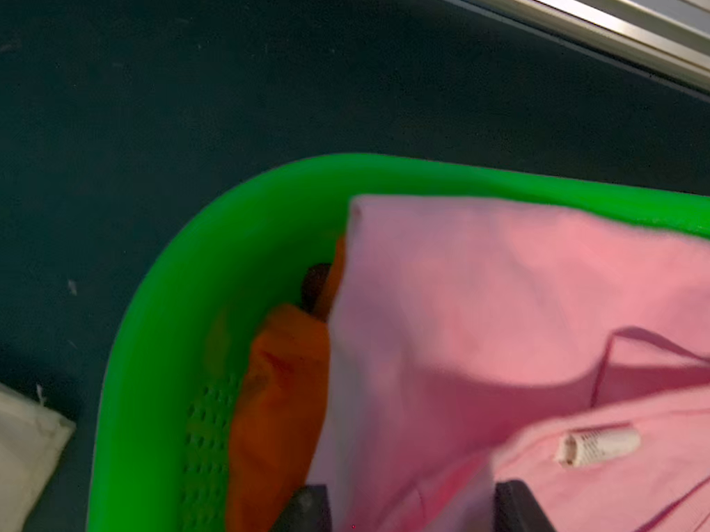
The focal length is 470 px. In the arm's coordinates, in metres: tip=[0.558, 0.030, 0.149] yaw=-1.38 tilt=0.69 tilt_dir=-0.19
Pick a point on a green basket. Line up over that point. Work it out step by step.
Green basket: at (234, 263)
Going straight down, the gripper lands at: (334, 368)
Error right in the picture ≈ -0.042 m
Error up in the picture ≈ 0.042 m
Picture right, in the arm's axes = (cos(yaw), sin(yaw)) = (cos(-1.38), sin(-1.38)) = (0.190, -0.982)
Picture up, in the arm's axes = (-sin(yaw), cos(yaw)) = (0.982, 0.190)
Move = error right * picture right + error up * picture up = -0.042 * (0.190, -0.982) + 0.042 * (0.982, 0.190) = (0.033, 0.049) m
Target = tip + move = (0.558, 0.030) + (0.033, 0.049) = (0.591, 0.079) m
Length of the move = sqrt(0.033^2 + 0.049^2) = 0.059 m
Lined up before moving (within 0.02 m)? 0.059 >= 0.02, so no
